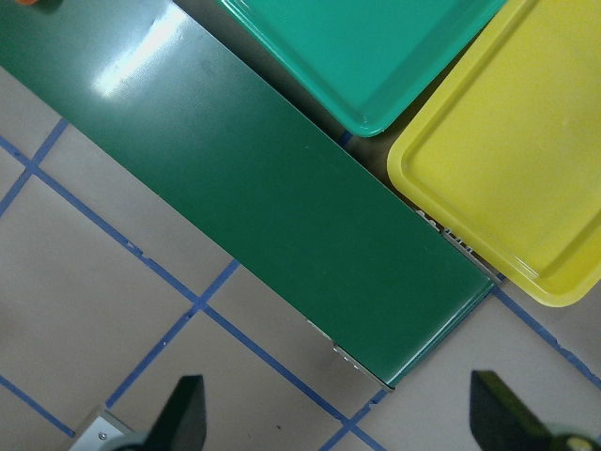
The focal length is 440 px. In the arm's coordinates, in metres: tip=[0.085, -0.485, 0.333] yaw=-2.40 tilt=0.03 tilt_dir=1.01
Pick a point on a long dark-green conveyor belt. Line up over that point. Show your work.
Long dark-green conveyor belt: at (132, 70)
Spot straight below the gripper: (322, 251)
Gap right in the picture: about -0.173 m
Gap up in the picture: about 0.176 m
Picture right, in the arm's axes = (cos(yaw), sin(yaw)) = (cos(-2.40), sin(-2.40)) = (-0.737, -0.675)
Picture up, in the arm's axes = (-sin(yaw), cos(yaw)) = (0.675, -0.737)
Move = gap right * picture right + gap up * picture up = -0.173 * (-0.737, -0.675) + 0.176 * (0.675, -0.737) = (0.246, -0.013) m
Goal = tip + move = (0.085, -0.485) + (0.246, -0.013) = (0.331, -0.498) m
Length of the move = sqrt(0.246^2 + (-0.013)^2) = 0.246 m
Lined up to begin with (within 0.02 m)? 0.246 >= 0.02, so no
